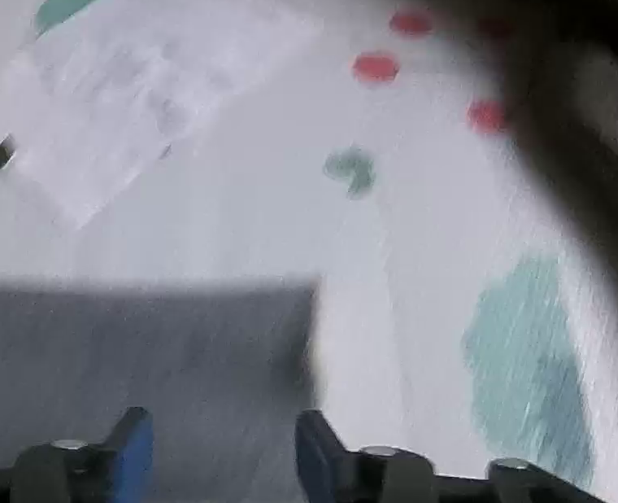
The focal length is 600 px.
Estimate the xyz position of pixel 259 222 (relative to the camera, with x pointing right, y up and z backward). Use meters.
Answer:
(-0.021, 0.012, -0.258)

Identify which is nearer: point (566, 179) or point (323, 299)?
point (323, 299)

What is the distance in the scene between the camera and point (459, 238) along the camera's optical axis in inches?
10.16

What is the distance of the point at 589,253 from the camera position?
10.11 inches

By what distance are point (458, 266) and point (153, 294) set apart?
0.418 feet

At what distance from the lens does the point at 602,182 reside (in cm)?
27.6

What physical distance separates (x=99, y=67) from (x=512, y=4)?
0.252 meters

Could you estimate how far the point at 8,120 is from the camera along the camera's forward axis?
0.941ft

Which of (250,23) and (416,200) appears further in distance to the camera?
(250,23)

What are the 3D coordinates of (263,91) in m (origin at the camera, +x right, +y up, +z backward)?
(-0.022, 0.081, -0.297)

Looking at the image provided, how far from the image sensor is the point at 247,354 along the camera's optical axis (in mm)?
229

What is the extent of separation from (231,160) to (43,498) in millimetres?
214

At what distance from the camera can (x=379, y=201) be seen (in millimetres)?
266

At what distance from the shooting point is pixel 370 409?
0.220m

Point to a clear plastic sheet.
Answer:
(134, 97)

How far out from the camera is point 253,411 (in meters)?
0.217

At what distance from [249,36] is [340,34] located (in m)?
0.050

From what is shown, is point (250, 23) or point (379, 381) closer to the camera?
point (379, 381)
